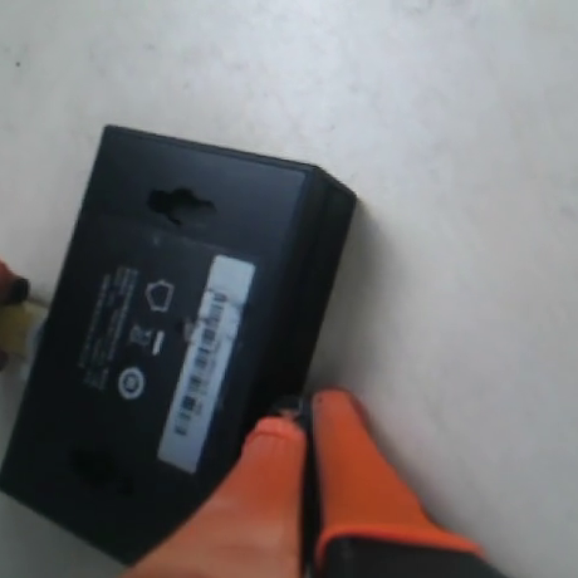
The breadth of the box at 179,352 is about 5.3 centimetres.
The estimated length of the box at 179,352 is 7.8 centimetres.
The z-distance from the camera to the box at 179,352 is 11.2 centimetres.
